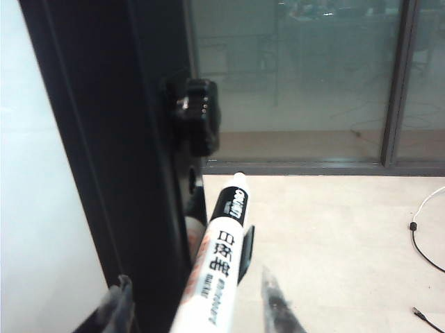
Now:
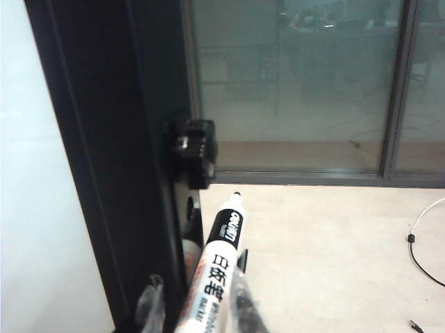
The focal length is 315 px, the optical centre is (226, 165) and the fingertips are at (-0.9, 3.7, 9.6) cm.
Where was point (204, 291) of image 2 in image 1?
[209, 266]
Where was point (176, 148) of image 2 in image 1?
[175, 111]
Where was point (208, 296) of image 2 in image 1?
[214, 272]
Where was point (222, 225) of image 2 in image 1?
[227, 202]
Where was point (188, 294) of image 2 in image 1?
[192, 271]
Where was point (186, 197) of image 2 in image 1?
[188, 168]
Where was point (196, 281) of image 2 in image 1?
[200, 257]
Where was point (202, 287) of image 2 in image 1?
[207, 263]
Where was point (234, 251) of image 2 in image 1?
[240, 228]
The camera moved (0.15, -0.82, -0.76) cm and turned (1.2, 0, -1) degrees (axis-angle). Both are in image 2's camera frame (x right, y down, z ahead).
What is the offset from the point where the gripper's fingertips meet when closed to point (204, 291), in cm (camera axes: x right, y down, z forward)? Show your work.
In image 1: (209, 266)
Lens distortion: small
With the camera's turn undone = (209, 266) rotated by (-1.2, 0, 1) degrees = (207, 273)
Shift in y = 273 - 291 = -18 px
Pixels from centre = 273 - 165 = 108 px
Depth = (focal length * move down - pixels from centre * move ahead) / shift = (315 * (-0.82) - 108 * (-0.76)) / (-18) = (-258.3 - (-82.08)) / (-18) = -176.22 / (-18) = 9.8 cm
Right of the camera = (x - centre x) * depth / focal length = (204 - 226) * 9.8 / 315 = -0.7 cm
Down from the camera = (y - centre y) * depth / focal length = (291 - 165) * 9.8 / 315 = 3.9 cm
Offset = (right, down, depth) - fingertips = (-0.7, 3.9, 9.8) - (-0.9, 3.7, 9.6) = (0.2, 0.2, 0.2) cm
Between the fingers? yes
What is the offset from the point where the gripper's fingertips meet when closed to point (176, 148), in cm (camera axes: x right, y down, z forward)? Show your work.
In image 1: (175, 111)
Lens distortion: small
With the camera's turn undone = (175, 111) rotated by (-1.2, 0, 1) degrees = (176, 117)
Shift in y = 117 - 148 = -31 px
Pixels from centre = 117 - 165 = -48 px
Depth = (focal length * move down - pixels from centre * move ahead) / shift = (315 * (-0.82) - (-48) * (-0.76)) / (-31) = (-258.3 - 36.48) / (-31) = -294.78 / (-31) = 9.5 cm
Right of the camera = (x - centre x) * depth / focal length = (176 - 226) * 9.5 / 315 = -1.5 cm
Down from the camera = (y - centre y) * depth / focal length = (148 - 165) * 9.5 / 315 = -0.5 cm
Offset = (right, down, depth) - fingertips = (-1.5, -0.5, 9.5) - (-0.9, 3.7, 9.6) = (-0.6, -4.2, -0.1) cm
Between the fingers? no
